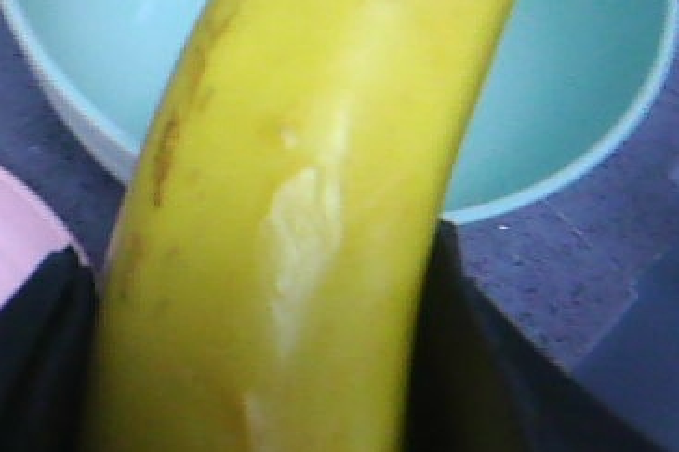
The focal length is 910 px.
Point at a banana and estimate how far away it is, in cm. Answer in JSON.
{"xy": [242, 432], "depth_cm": 9.5}
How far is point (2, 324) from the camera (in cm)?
9.9
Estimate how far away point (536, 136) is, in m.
0.270
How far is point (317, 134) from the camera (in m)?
0.101
